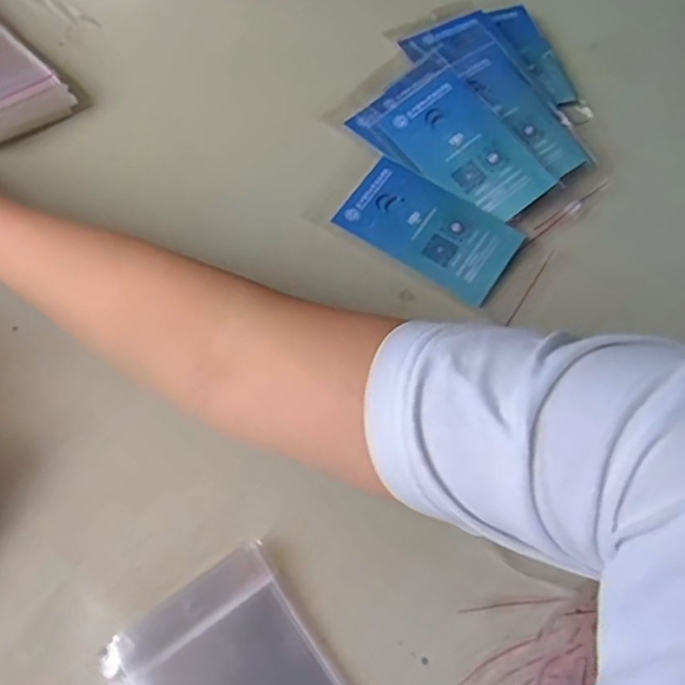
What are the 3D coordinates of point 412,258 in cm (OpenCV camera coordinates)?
(5.4, -6.6, 51.3)

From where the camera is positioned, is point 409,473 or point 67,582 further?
point 67,582

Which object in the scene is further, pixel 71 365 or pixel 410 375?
pixel 71 365

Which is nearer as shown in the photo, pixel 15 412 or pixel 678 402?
pixel 678 402

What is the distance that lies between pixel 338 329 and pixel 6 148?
37.6cm

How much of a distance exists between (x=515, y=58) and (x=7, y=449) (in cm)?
53.1

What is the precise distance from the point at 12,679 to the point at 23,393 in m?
0.17

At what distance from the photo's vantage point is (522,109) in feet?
1.88

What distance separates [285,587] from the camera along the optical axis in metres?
0.39

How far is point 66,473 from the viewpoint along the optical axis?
0.40 m

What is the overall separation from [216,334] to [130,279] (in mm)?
59

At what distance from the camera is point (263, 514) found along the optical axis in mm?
404

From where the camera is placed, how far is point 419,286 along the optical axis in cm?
50.2

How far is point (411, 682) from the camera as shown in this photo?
1.244ft

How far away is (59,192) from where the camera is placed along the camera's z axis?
0.52m

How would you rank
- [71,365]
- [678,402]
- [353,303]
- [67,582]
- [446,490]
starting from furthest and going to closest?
[353,303]
[71,365]
[67,582]
[446,490]
[678,402]

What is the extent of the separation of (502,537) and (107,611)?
9.44 inches

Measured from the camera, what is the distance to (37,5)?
60.9 centimetres

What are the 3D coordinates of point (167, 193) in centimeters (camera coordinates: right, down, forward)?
(-14.2, -12.1, 52.6)

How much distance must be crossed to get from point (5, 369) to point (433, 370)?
30.6 centimetres

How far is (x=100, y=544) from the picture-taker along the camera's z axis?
0.39 m

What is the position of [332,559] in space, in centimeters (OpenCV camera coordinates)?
(-0.7, 13.2, 40.5)

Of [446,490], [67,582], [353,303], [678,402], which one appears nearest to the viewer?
[678,402]
